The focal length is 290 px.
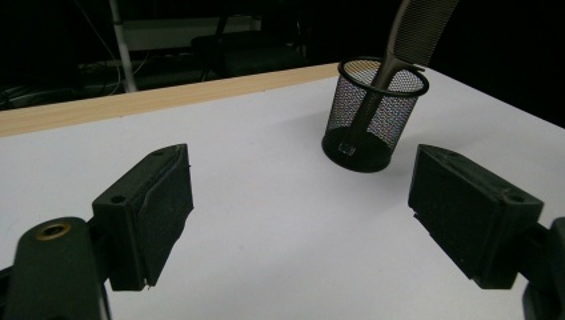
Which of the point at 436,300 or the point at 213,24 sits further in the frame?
the point at 213,24

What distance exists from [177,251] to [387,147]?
225 mm

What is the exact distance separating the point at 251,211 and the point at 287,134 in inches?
5.21

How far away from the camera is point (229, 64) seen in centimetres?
104.3

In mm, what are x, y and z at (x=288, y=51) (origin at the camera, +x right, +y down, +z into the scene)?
(25, -457, 1214)

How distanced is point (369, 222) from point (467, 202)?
19.7cm

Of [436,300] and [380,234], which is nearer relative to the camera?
[436,300]

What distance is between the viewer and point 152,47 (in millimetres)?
1510

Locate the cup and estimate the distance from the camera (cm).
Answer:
[371,116], 28.0 cm

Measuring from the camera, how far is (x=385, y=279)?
224 millimetres

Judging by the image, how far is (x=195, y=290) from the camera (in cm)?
20.0

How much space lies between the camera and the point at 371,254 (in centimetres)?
24.1

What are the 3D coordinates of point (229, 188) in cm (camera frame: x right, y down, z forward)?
(-5.0, 2.7, 27.8)

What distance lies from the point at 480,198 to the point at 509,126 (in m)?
0.49

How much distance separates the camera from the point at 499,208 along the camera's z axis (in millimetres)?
68

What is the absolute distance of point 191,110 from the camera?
377mm

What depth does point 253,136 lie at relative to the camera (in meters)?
0.35

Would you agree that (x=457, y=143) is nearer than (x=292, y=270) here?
No
